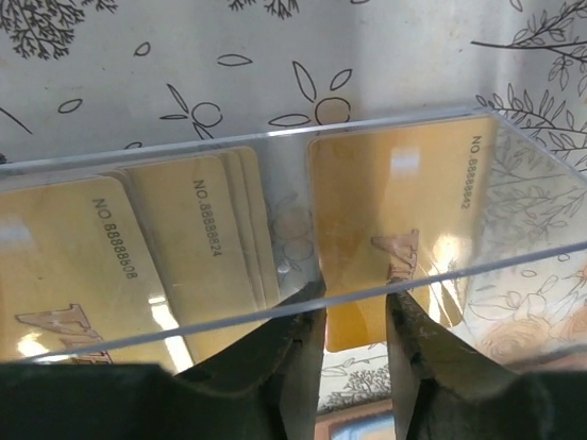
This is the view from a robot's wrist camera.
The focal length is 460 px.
Prompt: Is the yellow VIP credit card at (33, 281) further left than the gripper is? Return a boolean.
Response: True

Prompt: Report the depth value at the yellow VIP credit card at (33, 281). Use inches.
Response: 4.4

